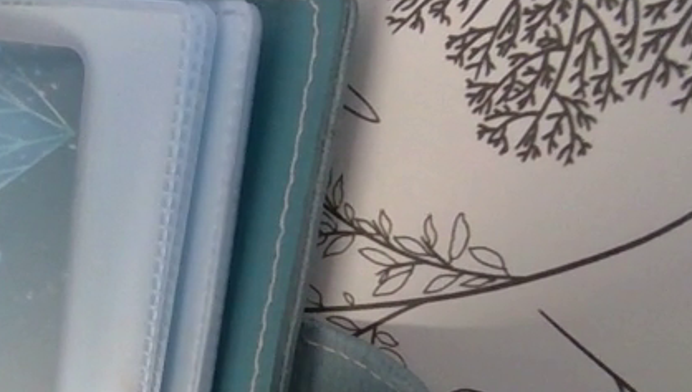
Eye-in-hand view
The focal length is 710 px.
Question: Range to the surface at (x=292, y=28) (cm)? A rough figure will do. Just the number.
Answer: 9

Question: Range to the surface at (x=292, y=19) (cm)? A rough figure will do. Just the number.
Answer: 9

Question: Range to the surface at (x=37, y=114) (cm)? A rough figure will do. Just the number.
Answer: 9

